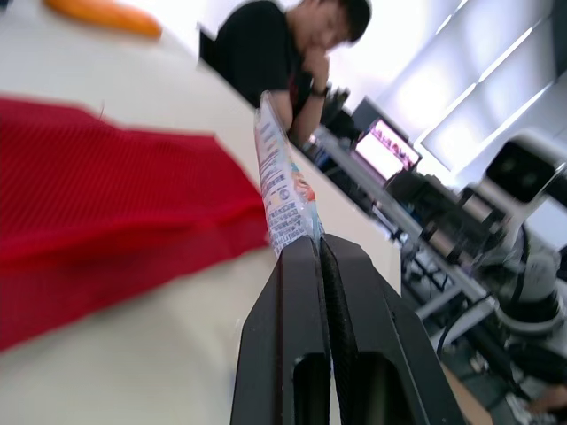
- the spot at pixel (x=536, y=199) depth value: 25.1cm
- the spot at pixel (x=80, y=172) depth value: 23.3cm
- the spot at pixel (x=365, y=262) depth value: 7.7cm
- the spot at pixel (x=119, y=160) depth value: 27.2cm
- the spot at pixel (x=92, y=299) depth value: 18.0cm
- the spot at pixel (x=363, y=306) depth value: 6.4cm
